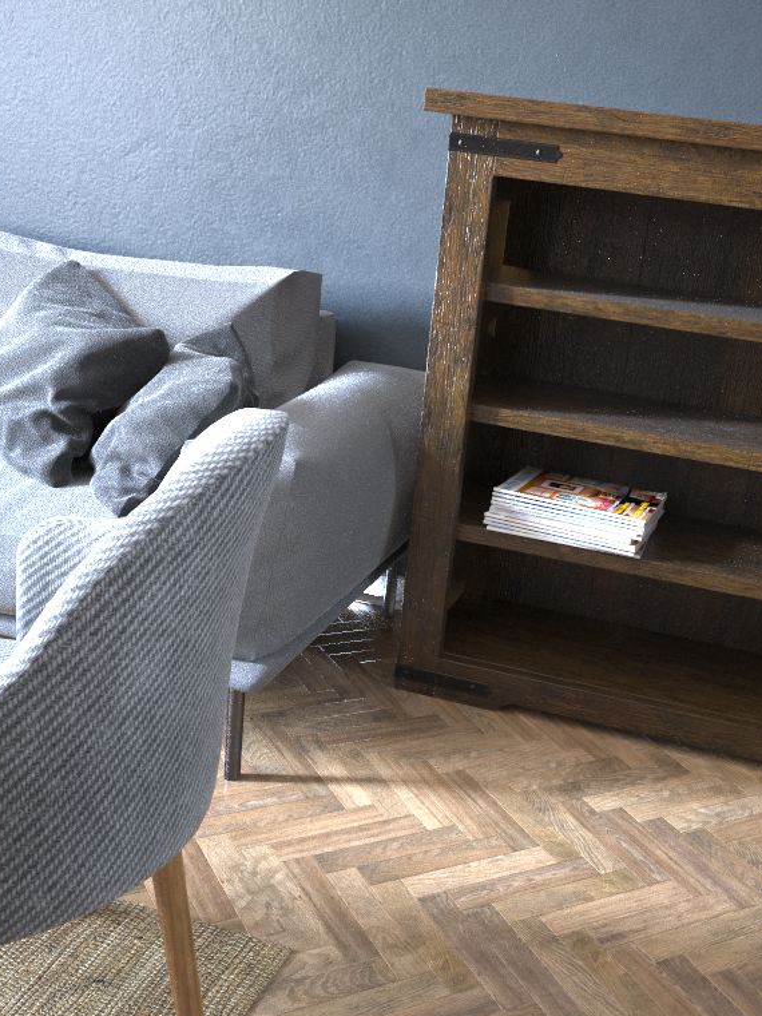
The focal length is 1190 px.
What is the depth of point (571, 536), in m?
2.396
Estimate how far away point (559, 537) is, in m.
2.396
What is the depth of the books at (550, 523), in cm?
239.5
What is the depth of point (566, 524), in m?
2.384
